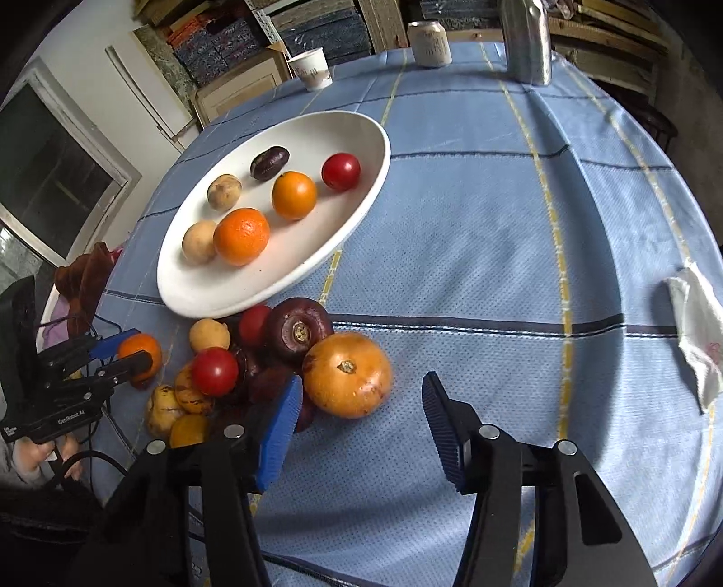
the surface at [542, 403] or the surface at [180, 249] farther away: the surface at [180, 249]
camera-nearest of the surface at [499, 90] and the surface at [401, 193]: the surface at [401, 193]
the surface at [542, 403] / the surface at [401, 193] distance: 18.3 cm
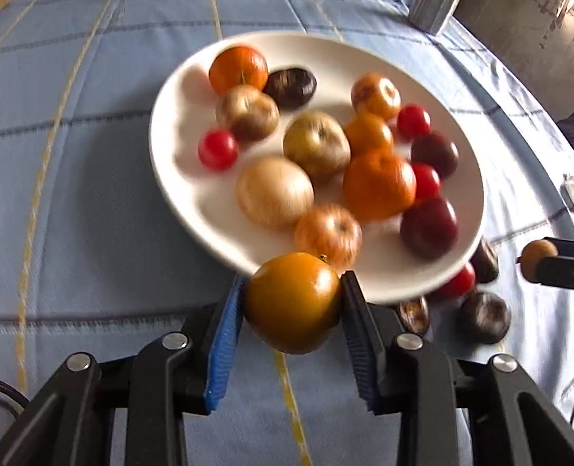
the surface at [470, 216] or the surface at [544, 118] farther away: the surface at [544, 118]
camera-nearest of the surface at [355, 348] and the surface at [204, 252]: the surface at [355, 348]
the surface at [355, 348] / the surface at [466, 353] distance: 15.0 cm
